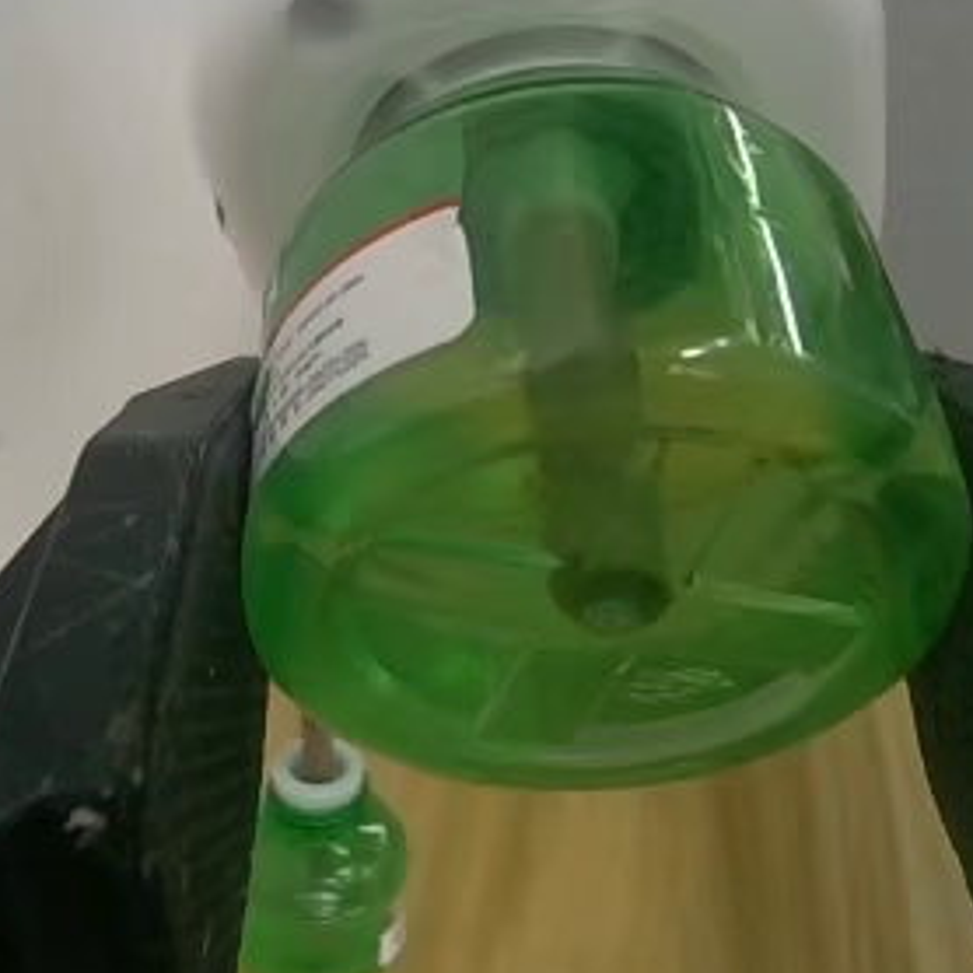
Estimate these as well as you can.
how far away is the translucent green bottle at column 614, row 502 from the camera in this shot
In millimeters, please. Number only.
72
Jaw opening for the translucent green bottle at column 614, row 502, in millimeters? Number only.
37
